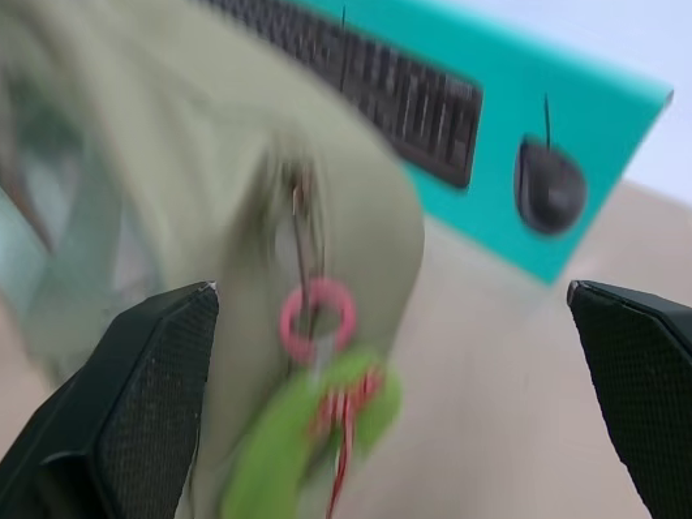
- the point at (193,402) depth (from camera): 91mm
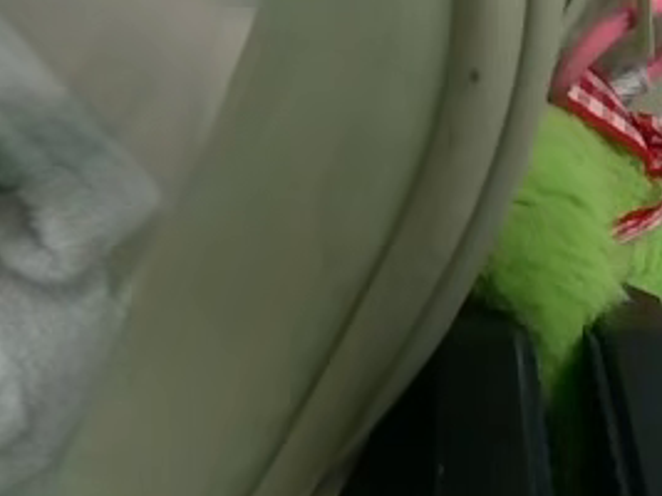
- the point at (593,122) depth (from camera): 96mm
